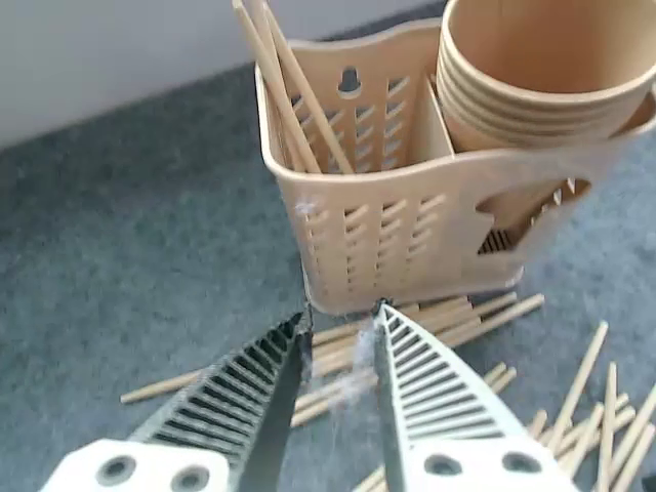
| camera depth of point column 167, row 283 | 0.321 m |
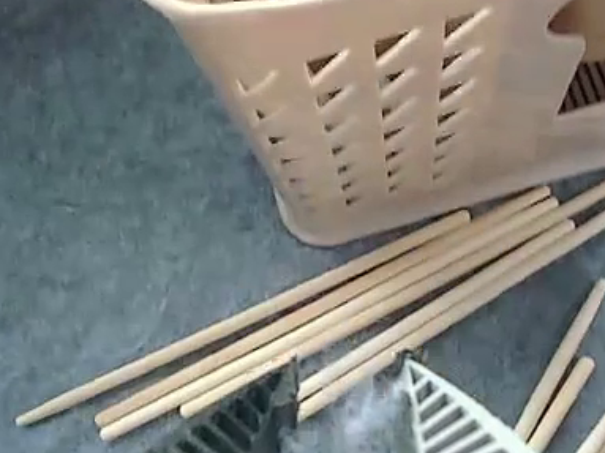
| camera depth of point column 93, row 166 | 0.311 m |
